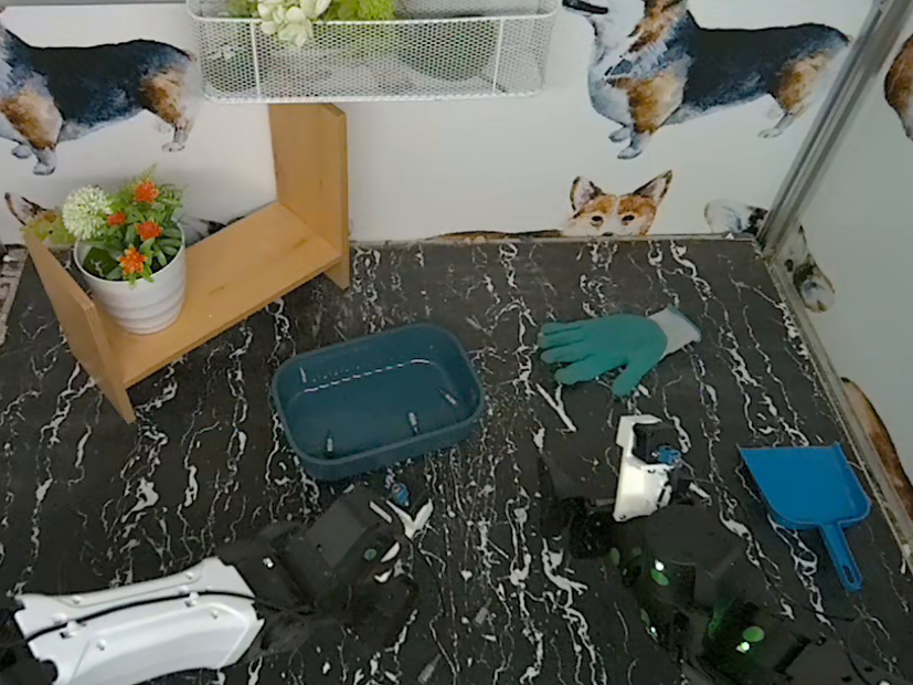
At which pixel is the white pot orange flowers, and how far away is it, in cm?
(129, 252), 94.3 cm
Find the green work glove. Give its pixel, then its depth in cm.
(633, 346), 110.4 cm
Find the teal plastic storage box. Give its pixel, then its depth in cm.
(346, 403), 107.6 cm
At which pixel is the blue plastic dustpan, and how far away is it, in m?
(816, 484), 0.974 m
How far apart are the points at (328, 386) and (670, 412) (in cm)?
43.9
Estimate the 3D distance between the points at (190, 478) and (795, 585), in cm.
69.7
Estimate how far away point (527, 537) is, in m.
0.944
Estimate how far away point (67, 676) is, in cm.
45.9
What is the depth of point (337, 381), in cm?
108.5
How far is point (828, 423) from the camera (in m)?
1.043
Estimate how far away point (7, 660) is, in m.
0.474
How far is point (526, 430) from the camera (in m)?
1.037
